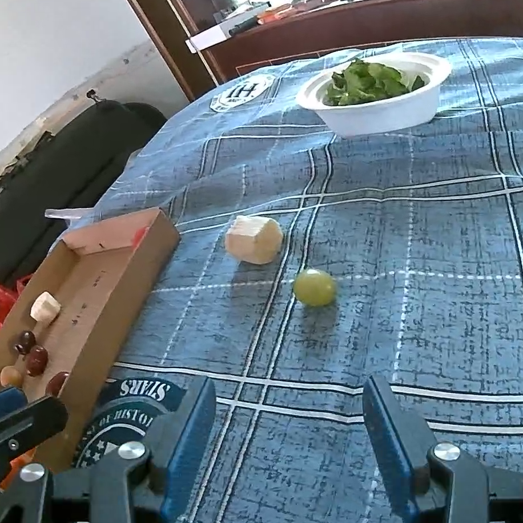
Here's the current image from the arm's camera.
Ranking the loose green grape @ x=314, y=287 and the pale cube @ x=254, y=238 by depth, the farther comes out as the pale cube.
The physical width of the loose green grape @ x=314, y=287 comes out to 2.5 centimeters.
